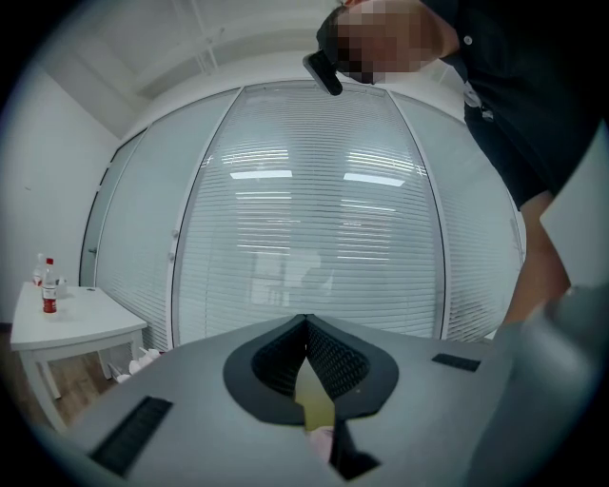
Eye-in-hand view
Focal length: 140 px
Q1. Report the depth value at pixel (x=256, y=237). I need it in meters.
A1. 0.500 m.

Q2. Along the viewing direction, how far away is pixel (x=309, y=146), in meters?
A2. 0.568 m.

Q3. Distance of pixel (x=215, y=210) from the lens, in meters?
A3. 0.526 m.

